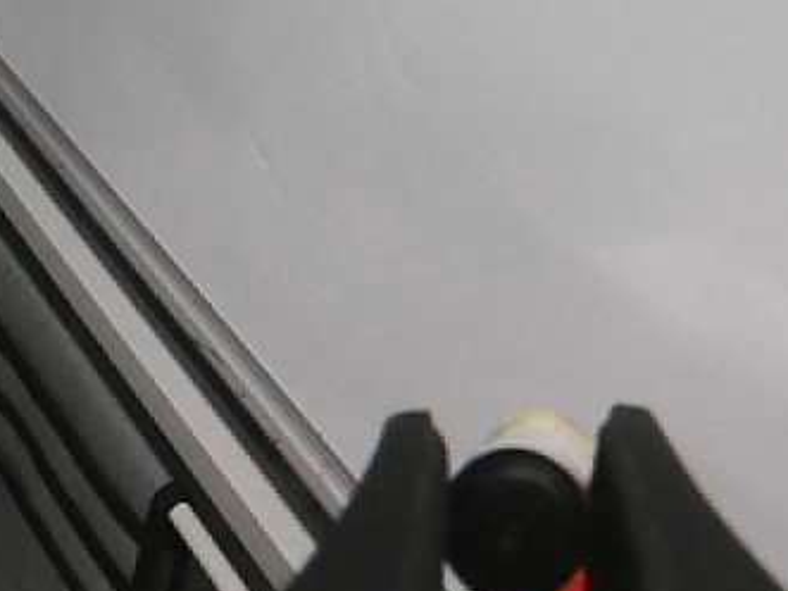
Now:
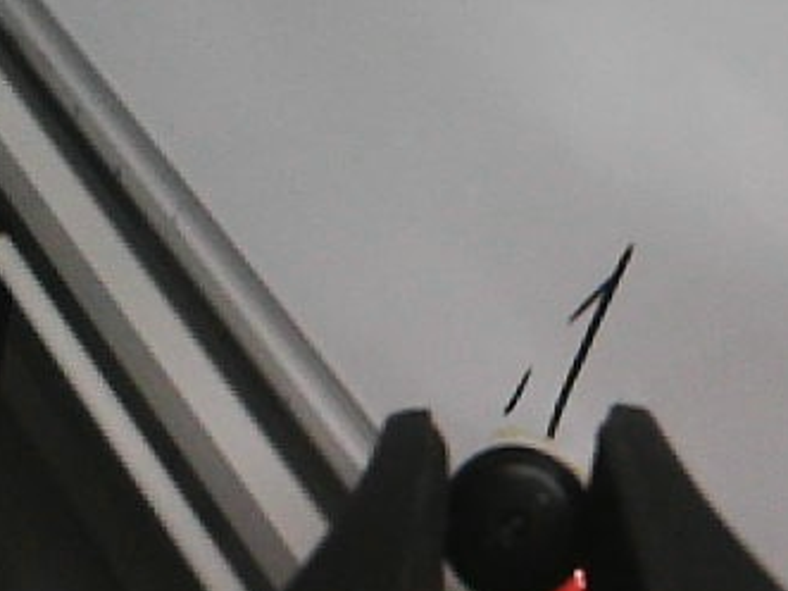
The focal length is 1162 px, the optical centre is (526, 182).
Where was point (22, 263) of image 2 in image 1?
[201, 526]
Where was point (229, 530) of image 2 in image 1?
out of view
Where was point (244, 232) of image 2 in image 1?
hidden
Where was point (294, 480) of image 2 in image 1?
out of view
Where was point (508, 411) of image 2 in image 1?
out of view
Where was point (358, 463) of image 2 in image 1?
out of view
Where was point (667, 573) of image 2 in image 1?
on the gripper
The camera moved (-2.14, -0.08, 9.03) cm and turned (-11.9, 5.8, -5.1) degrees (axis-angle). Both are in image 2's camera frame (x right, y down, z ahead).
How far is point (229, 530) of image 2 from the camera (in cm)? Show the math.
Same point in image 1: out of view, so can't triangulate
Depth by eye ≈ 34.0 cm
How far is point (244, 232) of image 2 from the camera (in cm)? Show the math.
Same point in image 1: hidden, so can't triangulate
Depth by eye ≈ 29.4 cm
